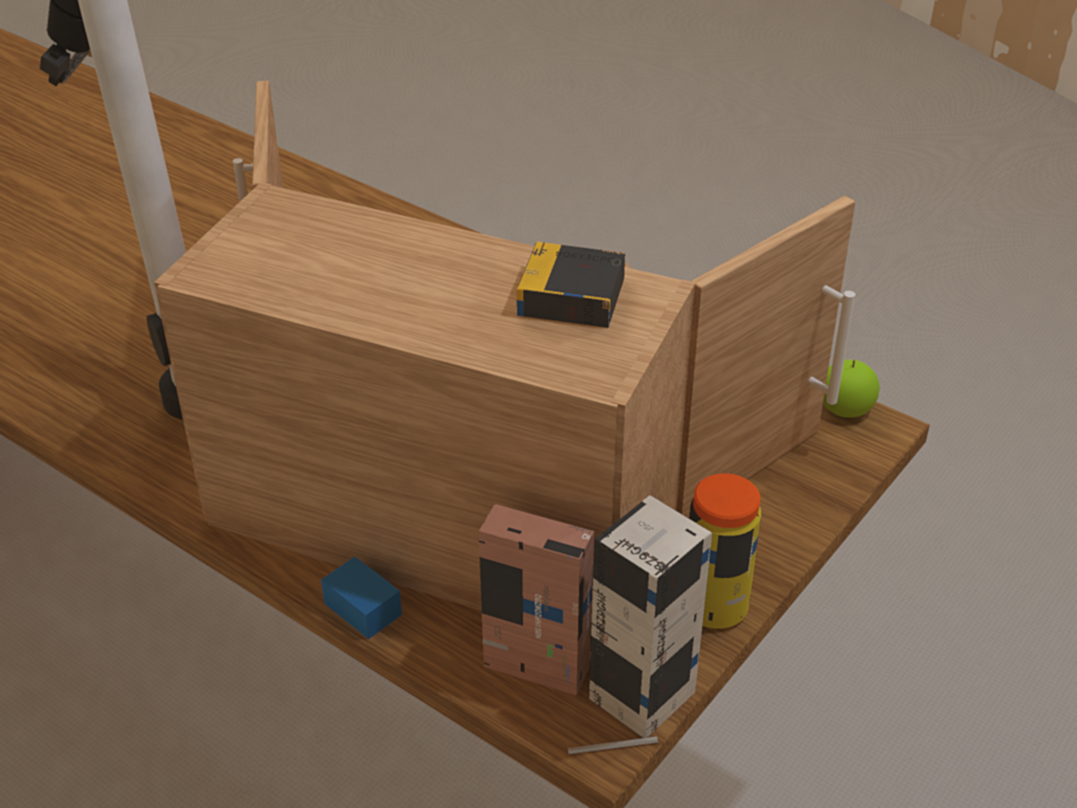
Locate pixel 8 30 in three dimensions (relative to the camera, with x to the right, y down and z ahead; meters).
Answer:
(-1.551, -1.094, 4.223)

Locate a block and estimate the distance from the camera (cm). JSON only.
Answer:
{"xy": [362, 597], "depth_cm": 135.7}

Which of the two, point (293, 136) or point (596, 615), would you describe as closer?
point (596, 615)

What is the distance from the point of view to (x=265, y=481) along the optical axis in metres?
1.399

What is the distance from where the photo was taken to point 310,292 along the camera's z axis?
4.201 ft

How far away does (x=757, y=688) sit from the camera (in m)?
2.365

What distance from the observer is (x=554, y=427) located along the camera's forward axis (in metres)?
1.201

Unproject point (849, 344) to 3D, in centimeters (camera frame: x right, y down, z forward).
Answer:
(66.1, -12.7, 306.7)

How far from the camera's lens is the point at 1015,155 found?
3662 mm

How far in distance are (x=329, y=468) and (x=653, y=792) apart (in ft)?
3.551

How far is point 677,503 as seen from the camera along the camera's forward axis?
146.4 centimetres

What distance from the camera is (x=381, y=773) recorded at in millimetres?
2240

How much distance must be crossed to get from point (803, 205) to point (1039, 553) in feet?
3.912

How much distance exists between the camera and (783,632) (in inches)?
96.70

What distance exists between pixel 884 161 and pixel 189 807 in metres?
2.361

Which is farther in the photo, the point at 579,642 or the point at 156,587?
the point at 156,587

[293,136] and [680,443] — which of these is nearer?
[680,443]

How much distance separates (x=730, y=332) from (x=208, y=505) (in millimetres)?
550
